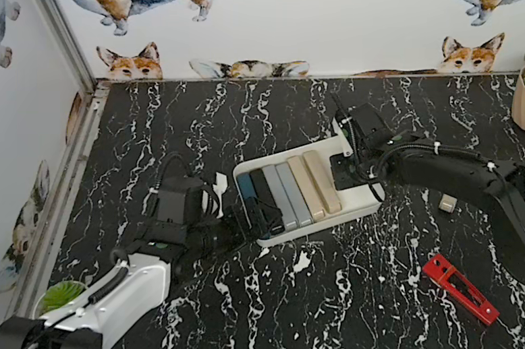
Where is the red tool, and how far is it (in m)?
(438, 269), 0.907 m
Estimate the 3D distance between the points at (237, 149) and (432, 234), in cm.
44.8
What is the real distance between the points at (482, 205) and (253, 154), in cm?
61.4
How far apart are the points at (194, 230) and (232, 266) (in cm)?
21.4
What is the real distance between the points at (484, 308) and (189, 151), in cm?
66.7
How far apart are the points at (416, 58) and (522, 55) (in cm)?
26.1
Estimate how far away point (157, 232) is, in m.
0.71
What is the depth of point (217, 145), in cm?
111.4
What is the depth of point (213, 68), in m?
1.26
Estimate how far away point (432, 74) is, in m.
1.28
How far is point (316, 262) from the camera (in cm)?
93.7
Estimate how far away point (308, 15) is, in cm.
114.4
